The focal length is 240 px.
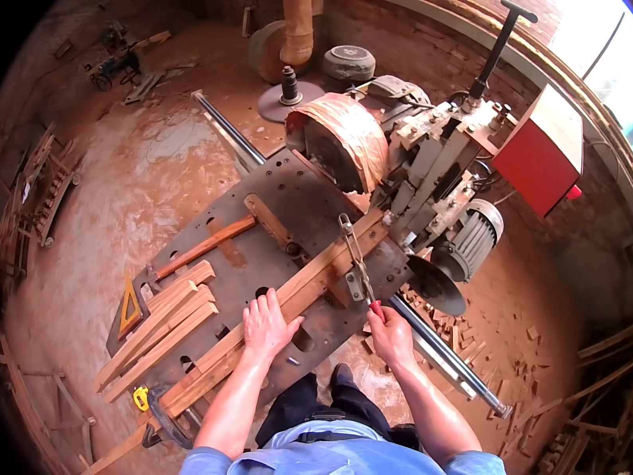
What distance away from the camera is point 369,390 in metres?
1.10

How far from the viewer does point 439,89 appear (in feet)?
4.37

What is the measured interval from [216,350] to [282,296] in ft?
0.67

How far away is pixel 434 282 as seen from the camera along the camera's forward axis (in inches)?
23.41

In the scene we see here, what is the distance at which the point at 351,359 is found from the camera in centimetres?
119.7

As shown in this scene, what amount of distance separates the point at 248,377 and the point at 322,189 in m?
0.49

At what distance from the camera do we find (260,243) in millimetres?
605

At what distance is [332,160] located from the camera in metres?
0.54

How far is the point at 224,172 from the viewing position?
1.62 meters

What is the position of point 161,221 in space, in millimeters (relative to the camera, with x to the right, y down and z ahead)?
(-1118, -117, 1494)

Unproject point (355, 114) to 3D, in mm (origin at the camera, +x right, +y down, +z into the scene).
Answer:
(72, -241, 430)

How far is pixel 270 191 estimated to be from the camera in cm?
65.2

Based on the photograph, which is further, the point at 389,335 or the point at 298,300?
the point at 298,300

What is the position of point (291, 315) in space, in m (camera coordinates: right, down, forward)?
(-0.055, 0.166, 0.502)

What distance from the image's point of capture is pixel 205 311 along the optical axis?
519 mm

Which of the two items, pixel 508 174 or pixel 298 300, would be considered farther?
pixel 298 300

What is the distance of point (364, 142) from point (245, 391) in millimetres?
512

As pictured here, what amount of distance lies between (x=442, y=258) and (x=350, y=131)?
0.44m

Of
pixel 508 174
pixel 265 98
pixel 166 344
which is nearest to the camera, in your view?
pixel 508 174

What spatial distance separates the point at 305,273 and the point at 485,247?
0.52 meters

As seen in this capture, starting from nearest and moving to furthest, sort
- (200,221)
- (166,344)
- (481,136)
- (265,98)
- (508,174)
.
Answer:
1. (508,174)
2. (481,136)
3. (166,344)
4. (200,221)
5. (265,98)

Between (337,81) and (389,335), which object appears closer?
(389,335)

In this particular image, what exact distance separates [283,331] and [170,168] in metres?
1.79
